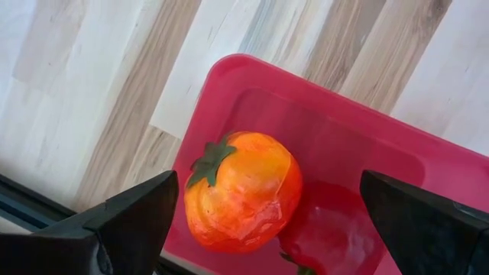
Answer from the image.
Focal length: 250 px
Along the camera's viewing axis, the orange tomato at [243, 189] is 128 mm out.
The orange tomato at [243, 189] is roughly 63 mm across.
